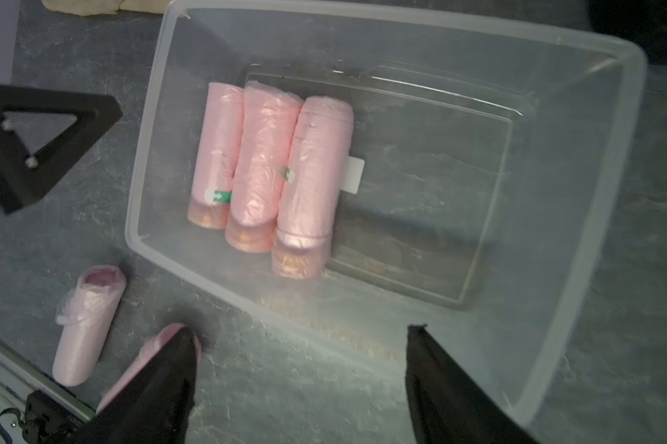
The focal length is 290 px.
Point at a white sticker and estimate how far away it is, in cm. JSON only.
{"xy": [354, 166], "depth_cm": 26.1}
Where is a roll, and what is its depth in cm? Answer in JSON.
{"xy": [320, 148], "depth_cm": 21.7}
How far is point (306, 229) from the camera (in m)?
0.225
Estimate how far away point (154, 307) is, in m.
0.343
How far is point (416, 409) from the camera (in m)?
0.079
